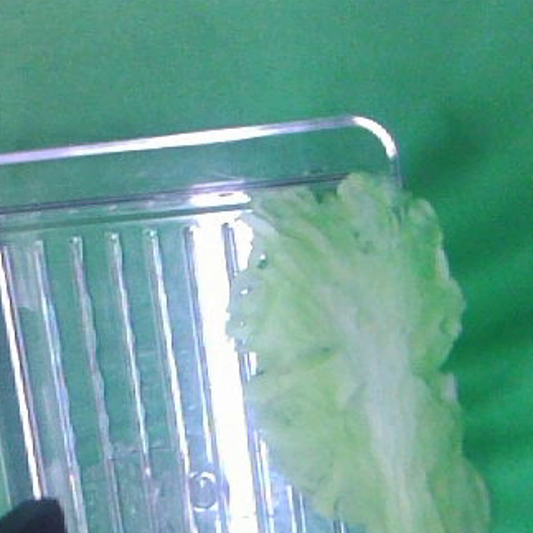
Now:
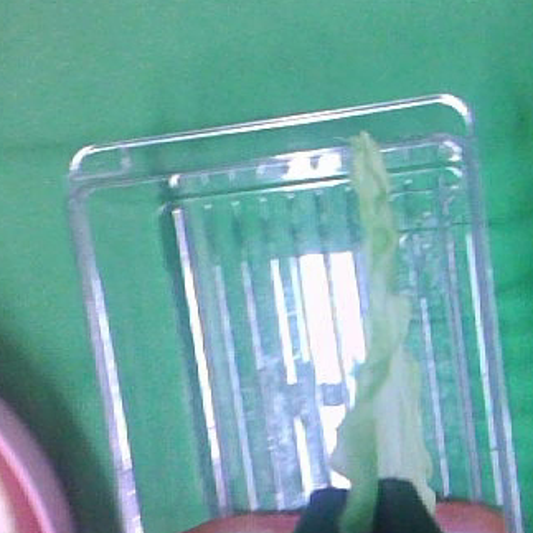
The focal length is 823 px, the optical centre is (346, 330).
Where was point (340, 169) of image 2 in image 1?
[220, 200]
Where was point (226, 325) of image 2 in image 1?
[63, 401]
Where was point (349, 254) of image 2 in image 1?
[226, 307]
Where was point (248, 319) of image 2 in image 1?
[93, 393]
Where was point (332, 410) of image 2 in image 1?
[205, 512]
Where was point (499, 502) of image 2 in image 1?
out of view
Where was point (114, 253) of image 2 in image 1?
out of view
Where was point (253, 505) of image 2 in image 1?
out of view
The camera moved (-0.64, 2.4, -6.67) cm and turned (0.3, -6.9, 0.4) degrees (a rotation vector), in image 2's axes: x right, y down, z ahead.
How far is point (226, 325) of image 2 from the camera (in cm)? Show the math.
In image 1: (63, 401)
Lens distortion: small
Corrected for the turn = (63, 401) rotated by (-0.3, 6.9, -0.4) degrees = (170, 405)
Shift in y = 405 − 325 = 80 px
Pixels from centre = 405 − 330 = 75 px
Depth = (focal length × move down − pixels from centre × move ahead) / shift = (823 × 2.4 − 75 × (-6.67)) / 80 = (1975.2 − (-500.25)) / 80 = 2475.45 / 80 = 30.9 cm
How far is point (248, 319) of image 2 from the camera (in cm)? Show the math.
In image 1: (93, 393)
Lens distortion: small
Corrected for the turn = (93, 393) rotated by (-0.3, 6.9, -0.4) degrees = (198, 397)
Shift in y = 397 − 319 = 78 px
Pixels from centre = 397 − 330 = 67 px
Depth = (focal length × move down − pixels from centre × move ahead) / shift = (823 × 2.4 − 67 × (-6.67)) / 78 = (1975.2 − (-446.89)) / 78 = 2422.09 / 78 = 31.1 cm
